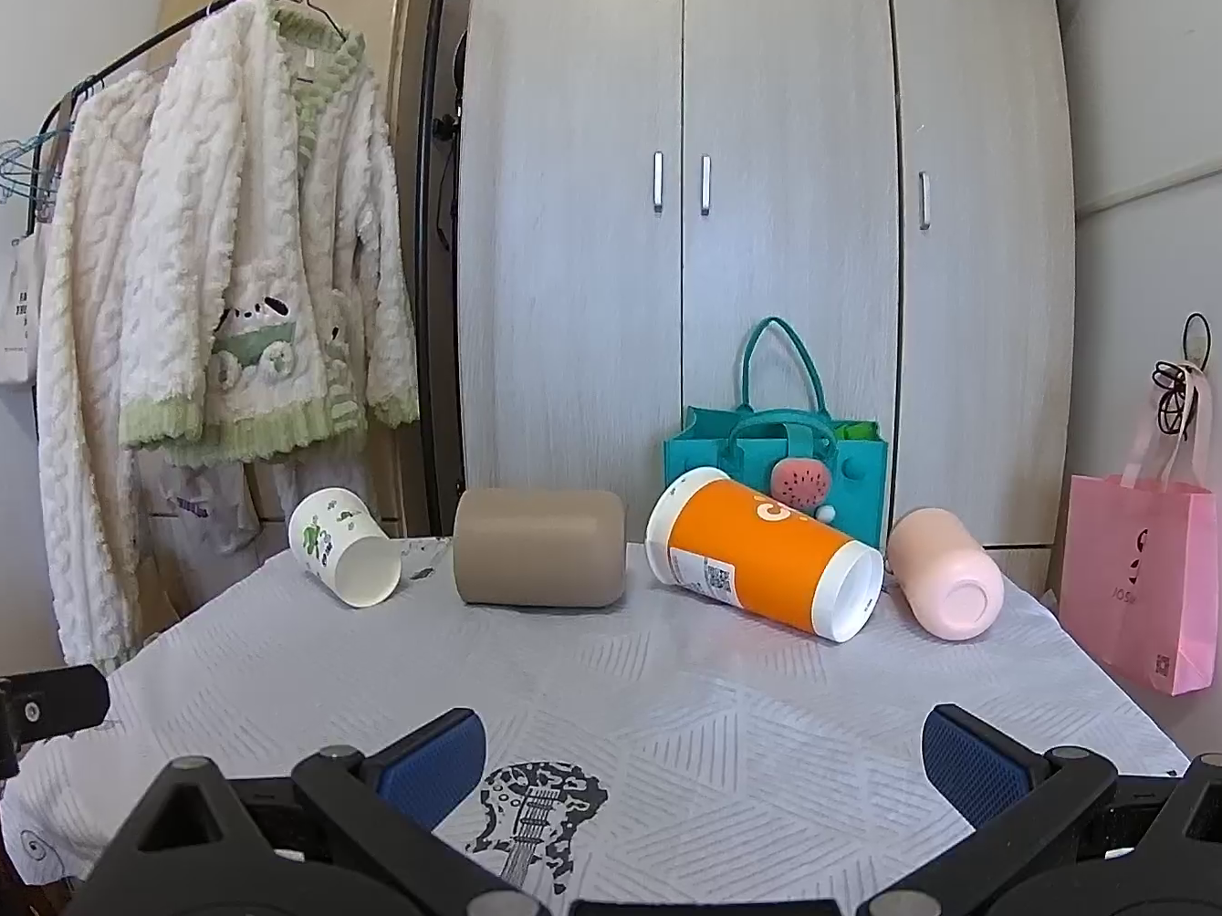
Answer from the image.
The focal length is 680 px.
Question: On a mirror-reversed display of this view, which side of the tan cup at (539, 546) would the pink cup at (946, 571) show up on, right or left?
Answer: left

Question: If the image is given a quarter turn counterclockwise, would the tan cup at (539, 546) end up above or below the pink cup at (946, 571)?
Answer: below

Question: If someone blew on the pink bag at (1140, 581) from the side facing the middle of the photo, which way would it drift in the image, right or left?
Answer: right

